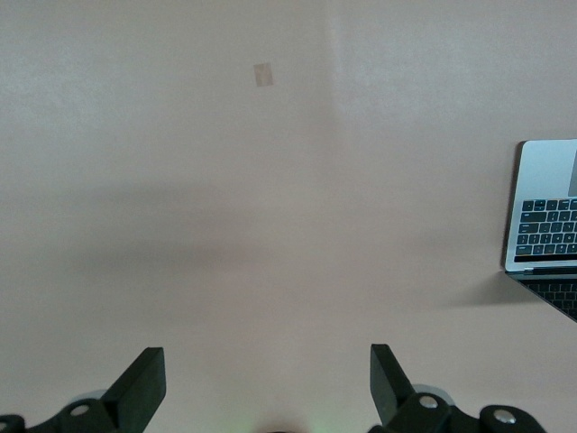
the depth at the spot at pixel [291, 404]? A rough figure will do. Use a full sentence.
The distance from the camera to the spot at pixel [291, 404] is 639 millimeters.
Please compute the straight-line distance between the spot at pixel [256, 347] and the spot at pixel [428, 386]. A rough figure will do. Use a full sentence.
The actual distance between the spot at pixel [256, 347] and the spot at pixel [428, 386] is close to 323 millimeters.
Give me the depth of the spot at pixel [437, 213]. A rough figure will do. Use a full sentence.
The spot at pixel [437, 213] has a depth from the camera of 547 millimeters.
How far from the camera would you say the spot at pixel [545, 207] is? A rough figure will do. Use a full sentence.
The spot at pixel [545, 207] appears at a camera distance of 543 millimeters.
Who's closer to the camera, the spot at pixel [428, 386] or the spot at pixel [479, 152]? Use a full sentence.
Between the spot at pixel [428, 386] and the spot at pixel [479, 152], the lens is nearest to the spot at pixel [479, 152].
